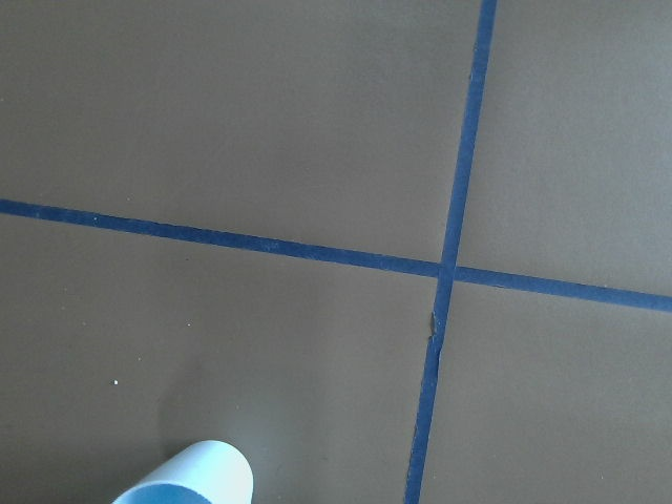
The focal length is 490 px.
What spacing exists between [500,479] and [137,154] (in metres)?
0.335

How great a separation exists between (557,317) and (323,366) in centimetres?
16.1

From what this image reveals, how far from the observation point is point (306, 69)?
1.089 ft

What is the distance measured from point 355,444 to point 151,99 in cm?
27.7

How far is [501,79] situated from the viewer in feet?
1.072

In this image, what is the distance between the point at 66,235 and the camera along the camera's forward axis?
0.340m

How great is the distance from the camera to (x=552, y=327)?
328mm

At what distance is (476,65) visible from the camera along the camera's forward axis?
0.327 meters

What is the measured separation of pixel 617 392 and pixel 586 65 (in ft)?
0.724

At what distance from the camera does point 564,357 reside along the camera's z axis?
0.328 meters

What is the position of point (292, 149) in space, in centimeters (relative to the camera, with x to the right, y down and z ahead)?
(-3.1, -6.9, 33.3)

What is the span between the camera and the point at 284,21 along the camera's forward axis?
332 mm

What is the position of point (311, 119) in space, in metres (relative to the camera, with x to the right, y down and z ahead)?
(-0.018, -0.090, 0.332)

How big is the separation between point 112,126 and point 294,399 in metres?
0.228

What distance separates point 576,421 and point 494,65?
24.7cm

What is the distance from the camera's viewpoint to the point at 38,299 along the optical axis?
0.341 meters

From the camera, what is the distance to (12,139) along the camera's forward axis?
0.340m

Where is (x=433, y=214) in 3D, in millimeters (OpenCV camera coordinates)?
(65, -24, 330)
